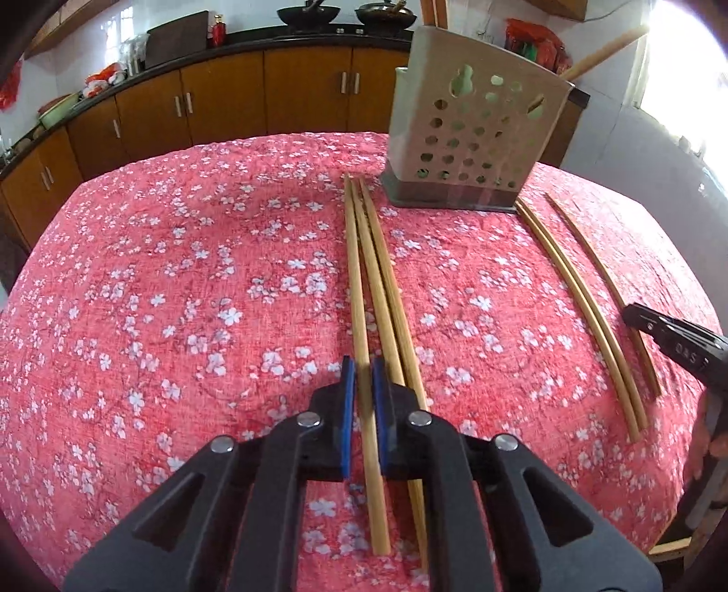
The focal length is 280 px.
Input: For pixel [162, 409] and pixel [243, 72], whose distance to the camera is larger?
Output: pixel [243, 72]
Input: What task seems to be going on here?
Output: Thin wooden sticks seem to be getting picked up from the table, probably to go into the container with holes.
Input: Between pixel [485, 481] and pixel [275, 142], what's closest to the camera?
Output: pixel [485, 481]
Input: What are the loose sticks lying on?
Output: A red tablecloth with white flowers
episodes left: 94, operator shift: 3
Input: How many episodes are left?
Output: There are 94 episodes left.
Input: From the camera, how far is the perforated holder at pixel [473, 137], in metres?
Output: 0.166 m
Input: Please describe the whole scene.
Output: A dark gripper reaches over a table covered with a red floral cloth, where several thin wooden sticks are lying. A pale container with holes in its side stands towards the back with more sticks in it, and another hand-held gripper is visible at the right. Behind the table are wooden cabinets and a dark counter with pans on it.
